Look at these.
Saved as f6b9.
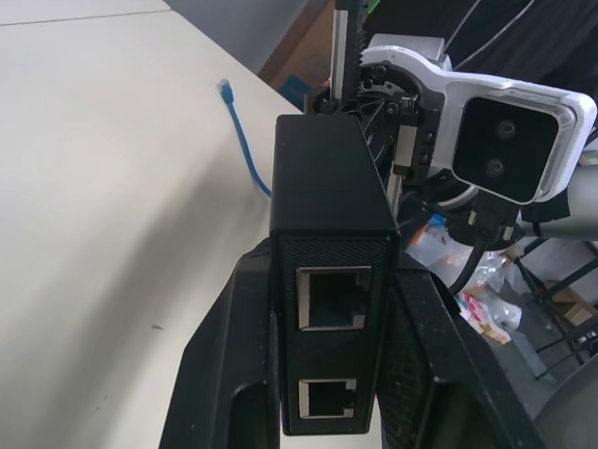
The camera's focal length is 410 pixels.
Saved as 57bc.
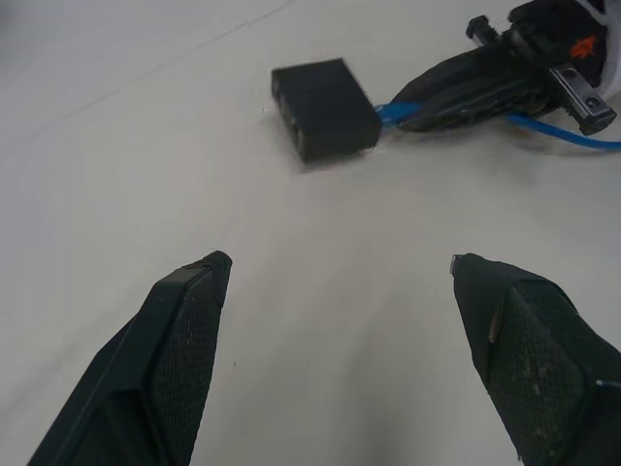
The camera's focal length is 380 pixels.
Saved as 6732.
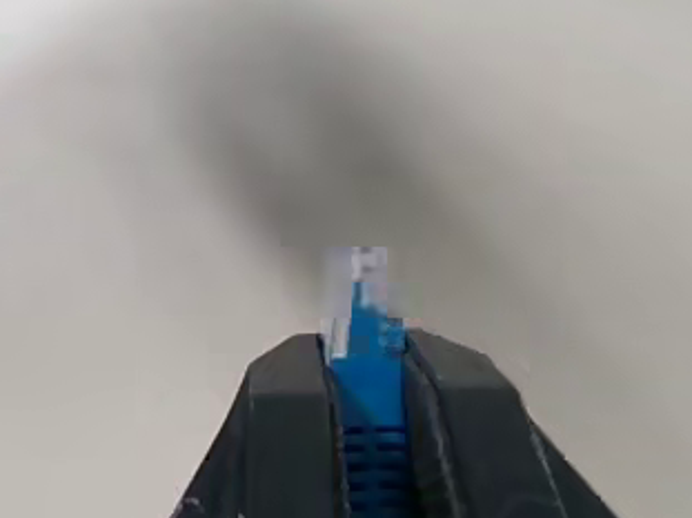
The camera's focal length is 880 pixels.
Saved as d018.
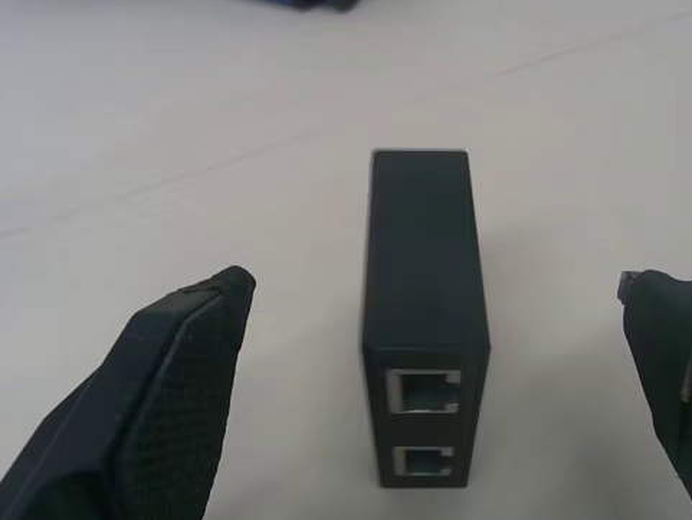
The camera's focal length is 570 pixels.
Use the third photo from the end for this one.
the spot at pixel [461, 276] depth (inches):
3.8
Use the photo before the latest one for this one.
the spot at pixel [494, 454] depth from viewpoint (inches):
2.8
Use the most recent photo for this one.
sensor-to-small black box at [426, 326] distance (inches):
3.4
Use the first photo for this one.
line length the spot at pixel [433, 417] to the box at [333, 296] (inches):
1.0
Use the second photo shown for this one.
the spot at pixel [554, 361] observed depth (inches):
2.4
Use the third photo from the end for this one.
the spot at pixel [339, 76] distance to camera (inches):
8.6
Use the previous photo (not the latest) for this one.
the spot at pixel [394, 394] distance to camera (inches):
3.4
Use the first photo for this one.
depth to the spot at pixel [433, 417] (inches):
2.4
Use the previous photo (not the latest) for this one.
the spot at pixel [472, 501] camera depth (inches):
2.6
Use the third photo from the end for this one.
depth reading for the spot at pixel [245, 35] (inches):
10.8
